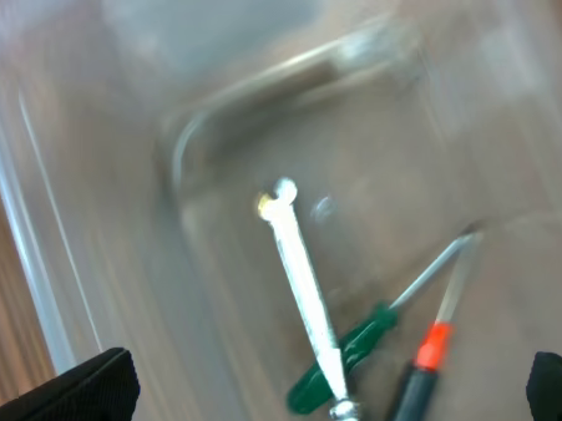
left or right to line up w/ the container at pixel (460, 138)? Right, I think.
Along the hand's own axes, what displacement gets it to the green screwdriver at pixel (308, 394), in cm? Move 1.5 cm left, 10.9 cm down and 9.3 cm forward.
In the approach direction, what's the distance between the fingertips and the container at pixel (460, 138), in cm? The container at pixel (460, 138) is 15.0 cm ahead.
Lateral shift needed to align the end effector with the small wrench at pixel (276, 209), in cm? 3.4 cm left, more or less.
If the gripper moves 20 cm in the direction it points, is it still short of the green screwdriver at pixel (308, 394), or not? no
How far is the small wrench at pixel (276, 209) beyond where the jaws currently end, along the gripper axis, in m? Around 0.141 m to go.
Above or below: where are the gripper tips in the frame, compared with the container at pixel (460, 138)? In the frame, the gripper tips are below the container at pixel (460, 138).
